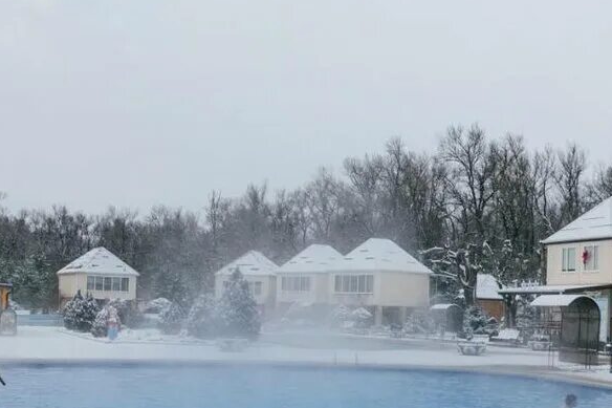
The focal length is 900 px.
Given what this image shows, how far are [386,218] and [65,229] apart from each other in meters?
29.6

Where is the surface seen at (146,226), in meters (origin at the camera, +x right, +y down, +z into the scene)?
(-14.12, 2.00, 80.47)

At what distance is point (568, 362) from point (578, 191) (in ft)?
111

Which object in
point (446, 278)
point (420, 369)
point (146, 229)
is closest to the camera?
point (420, 369)

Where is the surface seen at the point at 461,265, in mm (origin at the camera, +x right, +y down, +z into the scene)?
(9375, 3727, 53387)

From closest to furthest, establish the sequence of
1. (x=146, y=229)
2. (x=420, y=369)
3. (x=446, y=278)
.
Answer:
(x=420, y=369), (x=446, y=278), (x=146, y=229)

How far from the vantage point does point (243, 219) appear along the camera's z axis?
77430 millimetres

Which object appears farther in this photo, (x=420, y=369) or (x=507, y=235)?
(x=507, y=235)

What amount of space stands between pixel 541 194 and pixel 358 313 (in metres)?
18.8

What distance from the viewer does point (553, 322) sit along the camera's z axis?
40.7m

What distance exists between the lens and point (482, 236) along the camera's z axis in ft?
194

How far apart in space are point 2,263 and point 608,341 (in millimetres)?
42394

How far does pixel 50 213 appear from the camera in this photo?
264ft

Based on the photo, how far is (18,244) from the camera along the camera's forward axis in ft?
234

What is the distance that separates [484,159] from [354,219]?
12998mm

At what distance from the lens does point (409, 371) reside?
25329 millimetres

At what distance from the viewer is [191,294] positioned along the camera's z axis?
4905 centimetres

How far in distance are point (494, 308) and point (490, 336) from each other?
1394cm

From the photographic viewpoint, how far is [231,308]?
33582 mm

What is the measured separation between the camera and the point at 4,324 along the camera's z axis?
34926mm

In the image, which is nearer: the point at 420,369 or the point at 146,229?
the point at 420,369

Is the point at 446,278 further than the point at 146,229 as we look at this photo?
No

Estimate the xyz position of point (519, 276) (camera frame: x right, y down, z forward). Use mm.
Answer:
(12747, 4323, 52797)
